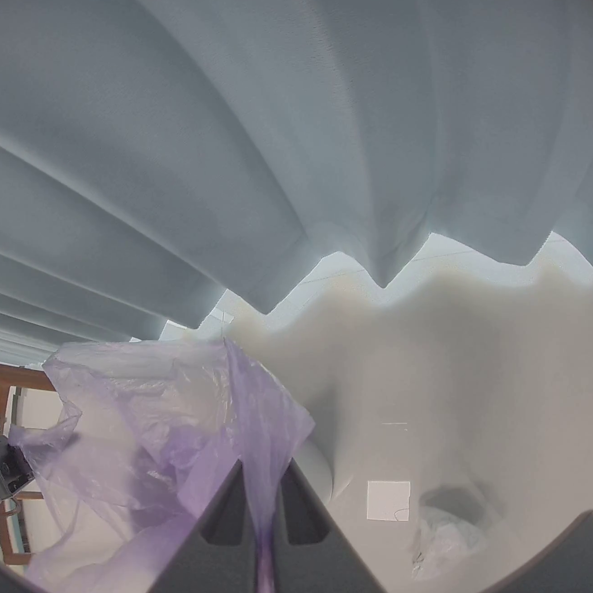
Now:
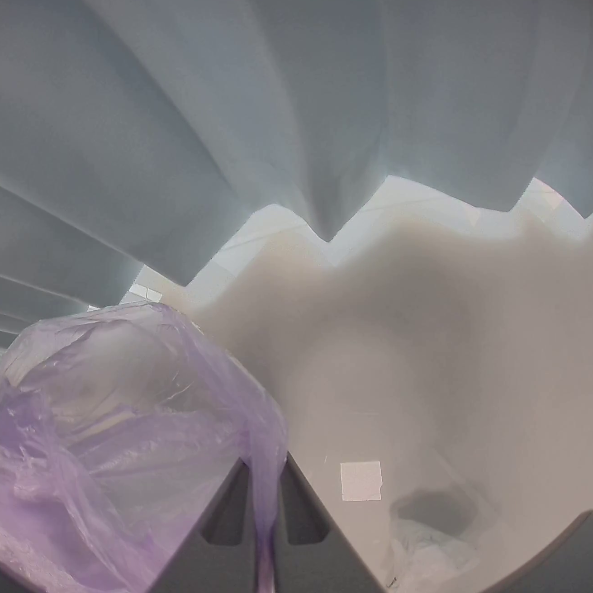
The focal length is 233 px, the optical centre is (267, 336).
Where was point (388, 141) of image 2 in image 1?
[434, 215]
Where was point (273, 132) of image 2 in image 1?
[357, 221]
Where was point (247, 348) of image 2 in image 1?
[313, 367]
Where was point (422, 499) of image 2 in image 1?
[444, 493]
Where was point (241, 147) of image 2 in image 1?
[326, 218]
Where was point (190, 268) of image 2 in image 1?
[273, 300]
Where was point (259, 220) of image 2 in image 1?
[325, 262]
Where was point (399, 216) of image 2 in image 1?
[438, 267]
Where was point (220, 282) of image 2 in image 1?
[290, 311]
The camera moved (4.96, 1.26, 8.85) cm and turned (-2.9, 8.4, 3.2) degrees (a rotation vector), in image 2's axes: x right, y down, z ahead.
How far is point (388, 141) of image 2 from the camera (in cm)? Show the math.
Same point in image 1: (434, 215)
Lens distortion: too large to triangulate
Depth by eye ~ 17.1 cm
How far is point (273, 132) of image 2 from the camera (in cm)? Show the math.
Same point in image 1: (357, 221)
Lens distortion: too large to triangulate
Depth by eye ~ 13.8 cm
